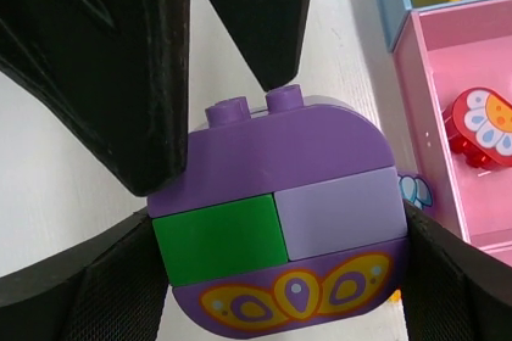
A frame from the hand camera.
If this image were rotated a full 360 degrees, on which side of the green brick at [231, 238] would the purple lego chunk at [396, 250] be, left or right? right
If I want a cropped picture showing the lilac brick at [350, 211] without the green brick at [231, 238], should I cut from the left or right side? left
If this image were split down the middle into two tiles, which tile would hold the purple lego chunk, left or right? right
